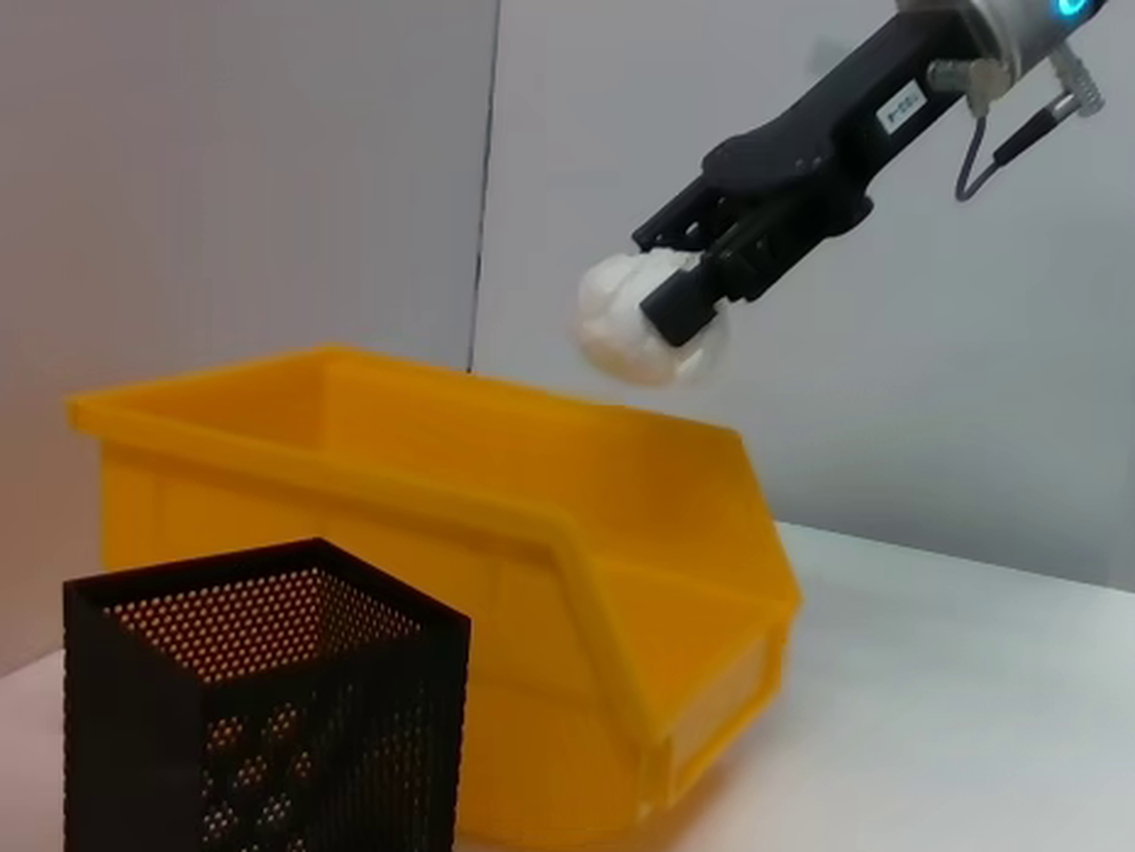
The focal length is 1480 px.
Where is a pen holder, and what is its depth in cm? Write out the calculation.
Pixel: (269, 699)
Endpoints: (67, 786), (455, 786)
Size in the image = 455 − 67 = 388 px
True size ≈ 9.4 cm
Depth = focal length × true size ÷ size in the image = 1480 × 9.4 ÷ 388 = 35.9 cm
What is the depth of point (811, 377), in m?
0.867
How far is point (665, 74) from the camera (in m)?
0.839
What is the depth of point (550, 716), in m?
0.454
